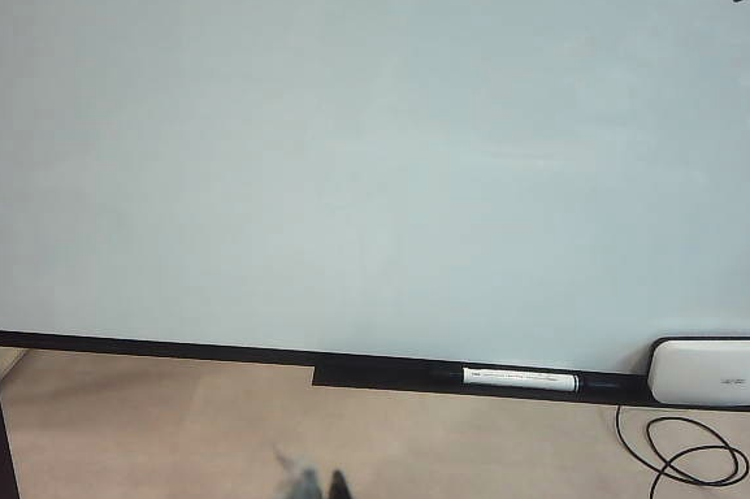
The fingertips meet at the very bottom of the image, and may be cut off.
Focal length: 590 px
Please say whether the whiteboard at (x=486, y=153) lies to the right of the robot's hand. Answer yes or no.
Yes
I need the approach-axis distance from the fingertips to the whiteboard.
About 39.5cm
